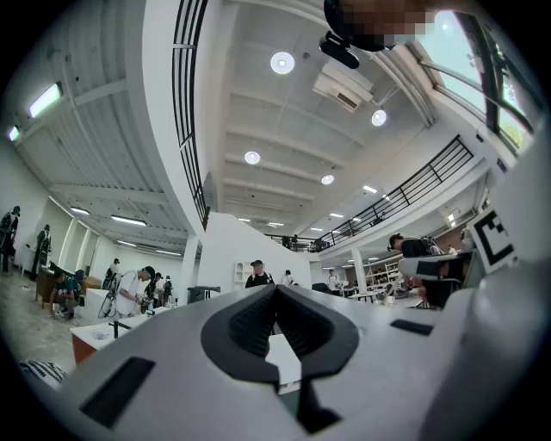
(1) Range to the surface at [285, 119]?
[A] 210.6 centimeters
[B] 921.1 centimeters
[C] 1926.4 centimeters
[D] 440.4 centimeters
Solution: D
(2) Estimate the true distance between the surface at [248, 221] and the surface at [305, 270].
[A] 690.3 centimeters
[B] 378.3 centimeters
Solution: A
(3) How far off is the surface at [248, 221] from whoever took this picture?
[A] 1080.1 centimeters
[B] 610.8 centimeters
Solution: A
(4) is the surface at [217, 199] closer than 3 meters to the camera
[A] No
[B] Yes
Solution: A
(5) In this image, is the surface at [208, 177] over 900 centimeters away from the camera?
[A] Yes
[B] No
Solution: B
